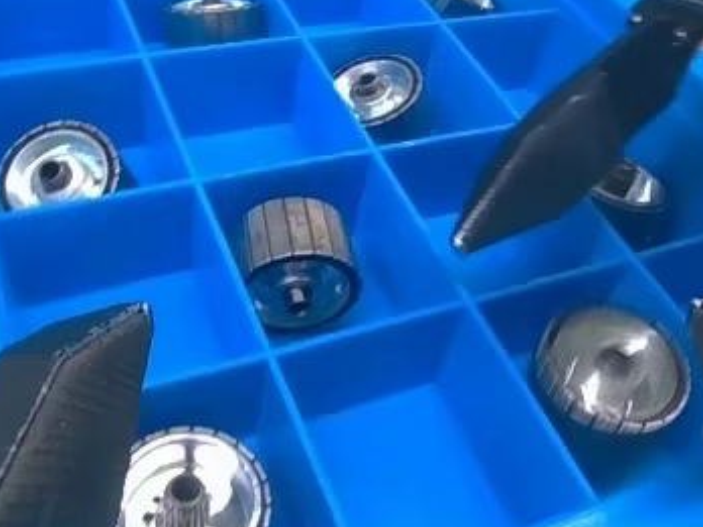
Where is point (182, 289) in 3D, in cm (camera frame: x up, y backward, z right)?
(-0.8, -22.8, -4.9)

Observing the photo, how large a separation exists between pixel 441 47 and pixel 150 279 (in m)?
0.133

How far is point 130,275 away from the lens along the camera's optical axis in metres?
0.225

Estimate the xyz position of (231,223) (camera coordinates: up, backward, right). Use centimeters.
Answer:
(1.2, -22.9, -3.5)

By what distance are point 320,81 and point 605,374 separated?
0.129 m

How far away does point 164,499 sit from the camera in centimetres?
16.5

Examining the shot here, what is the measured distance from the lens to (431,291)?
0.716 feet

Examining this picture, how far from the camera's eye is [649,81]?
209 millimetres

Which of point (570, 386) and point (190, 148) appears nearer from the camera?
point (570, 386)

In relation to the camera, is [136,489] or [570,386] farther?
[570,386]

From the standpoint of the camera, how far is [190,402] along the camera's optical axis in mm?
182

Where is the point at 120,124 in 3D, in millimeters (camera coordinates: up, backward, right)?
(45, -252, -75)

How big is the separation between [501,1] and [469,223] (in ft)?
0.540

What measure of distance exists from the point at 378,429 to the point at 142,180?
4.37 inches

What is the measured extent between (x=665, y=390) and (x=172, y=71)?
6.83 inches

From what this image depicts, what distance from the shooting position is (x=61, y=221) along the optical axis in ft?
0.671

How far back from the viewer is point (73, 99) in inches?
9.47

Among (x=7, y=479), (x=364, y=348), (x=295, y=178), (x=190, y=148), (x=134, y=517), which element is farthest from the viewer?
(x=190, y=148)

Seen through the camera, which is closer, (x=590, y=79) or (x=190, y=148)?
(x=590, y=79)

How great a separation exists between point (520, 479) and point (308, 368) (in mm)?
58

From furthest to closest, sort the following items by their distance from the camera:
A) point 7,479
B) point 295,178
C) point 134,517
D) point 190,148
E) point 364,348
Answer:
1. point 190,148
2. point 295,178
3. point 364,348
4. point 134,517
5. point 7,479

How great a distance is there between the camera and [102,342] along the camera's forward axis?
0.085m

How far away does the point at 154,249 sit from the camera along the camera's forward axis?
0.223 metres
